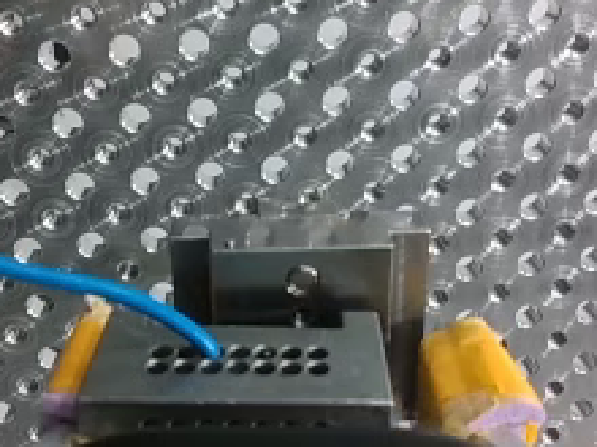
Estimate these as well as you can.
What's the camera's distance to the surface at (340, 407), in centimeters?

It's about 10.1cm away.

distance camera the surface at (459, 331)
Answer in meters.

It's roughly 0.133m from the lens.

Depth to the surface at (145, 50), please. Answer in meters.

0.228m from the camera.

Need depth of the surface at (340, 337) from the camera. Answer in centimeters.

It's 11.6cm away.

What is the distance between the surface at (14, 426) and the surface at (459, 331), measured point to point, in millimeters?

It comes to 194mm.

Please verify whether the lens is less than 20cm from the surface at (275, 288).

yep

